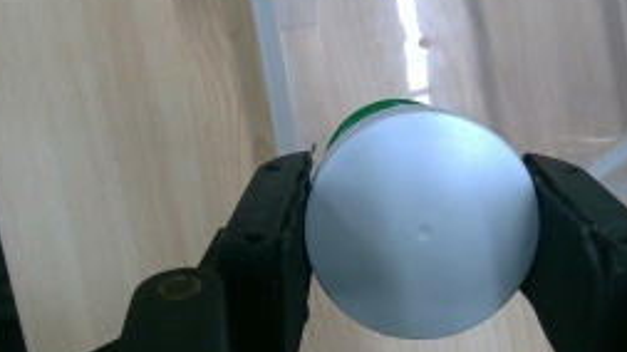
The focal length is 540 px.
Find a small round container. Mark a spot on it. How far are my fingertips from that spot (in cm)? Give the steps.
Where the fingertips would meet: pixel (410, 192), depth ≈ 11.2 cm
Small round container: pixel (422, 204), depth ≈ 8.9 cm
Forward = object depth - fingertip depth = 8.9 - 11.2 = -2.3 cm
Right of the fingertips ≈ 0.0 cm
Down from the fingertips ≈ 0.1 cm
Distance = √(forward² + right² + down²) = √((-2.3)² + 0.0² + 0.1²) = 2.3 cm
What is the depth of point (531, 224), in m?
0.091
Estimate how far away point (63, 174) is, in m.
0.267
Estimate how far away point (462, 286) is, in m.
0.091
